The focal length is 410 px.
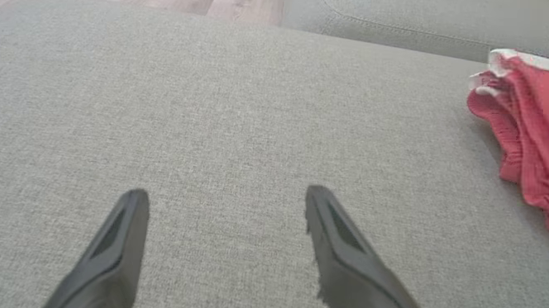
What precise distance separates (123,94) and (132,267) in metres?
0.232

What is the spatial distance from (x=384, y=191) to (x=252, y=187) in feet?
0.269

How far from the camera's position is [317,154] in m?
0.271

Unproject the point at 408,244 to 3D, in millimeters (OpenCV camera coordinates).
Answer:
(72, 49, 228)

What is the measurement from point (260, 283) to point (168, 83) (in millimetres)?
182

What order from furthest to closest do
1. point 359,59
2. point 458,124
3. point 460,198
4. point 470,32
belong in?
point 470,32 > point 359,59 > point 458,124 > point 460,198

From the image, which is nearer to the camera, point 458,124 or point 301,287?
point 301,287

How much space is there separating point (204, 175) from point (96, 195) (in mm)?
63

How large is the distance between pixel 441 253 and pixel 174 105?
0.637ft

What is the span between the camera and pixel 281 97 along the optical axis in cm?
31.9

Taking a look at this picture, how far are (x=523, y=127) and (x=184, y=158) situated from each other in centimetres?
21.6

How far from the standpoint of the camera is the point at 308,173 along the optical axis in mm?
255

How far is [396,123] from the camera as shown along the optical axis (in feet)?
1.038

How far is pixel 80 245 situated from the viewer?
7.44 inches

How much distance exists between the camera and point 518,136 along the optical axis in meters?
0.282

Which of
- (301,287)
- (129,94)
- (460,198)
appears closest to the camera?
(301,287)

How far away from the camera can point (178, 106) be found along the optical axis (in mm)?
287

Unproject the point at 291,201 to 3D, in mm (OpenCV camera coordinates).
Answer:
(9, 28, 235)

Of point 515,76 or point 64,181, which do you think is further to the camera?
point 515,76

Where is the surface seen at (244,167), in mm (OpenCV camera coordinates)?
(-19, 8, 249)

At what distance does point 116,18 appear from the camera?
0.405 meters

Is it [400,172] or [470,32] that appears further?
[470,32]

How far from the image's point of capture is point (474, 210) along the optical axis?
257 mm
